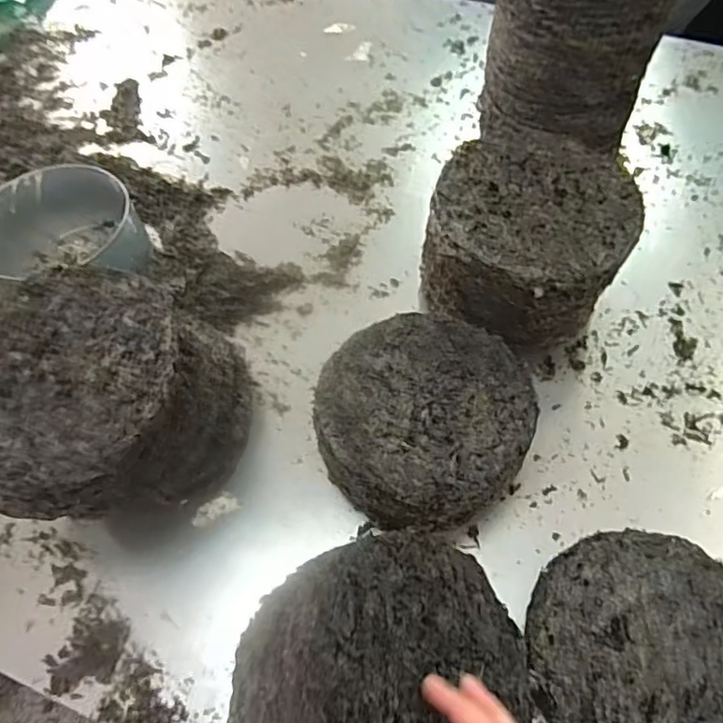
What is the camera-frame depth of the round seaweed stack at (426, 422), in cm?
59.0
